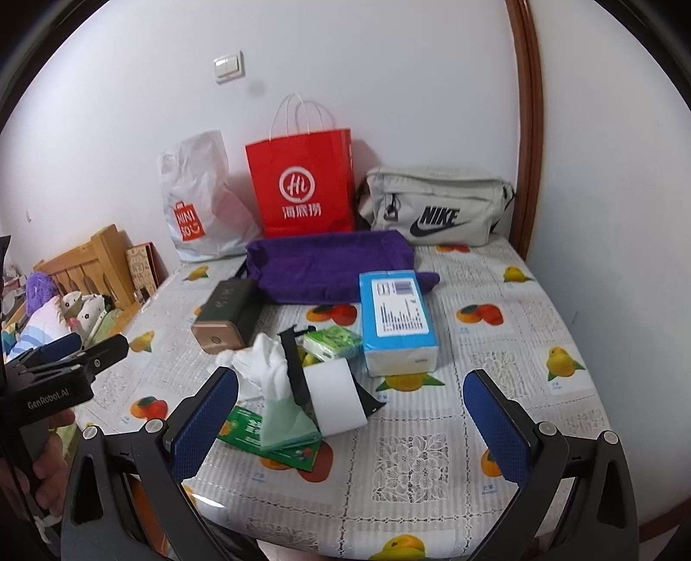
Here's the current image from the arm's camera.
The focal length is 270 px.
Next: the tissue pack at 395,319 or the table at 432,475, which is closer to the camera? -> the table
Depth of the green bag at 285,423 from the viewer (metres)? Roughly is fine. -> 0.26 metres
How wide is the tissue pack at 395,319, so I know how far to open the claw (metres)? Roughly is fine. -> 0.09 metres
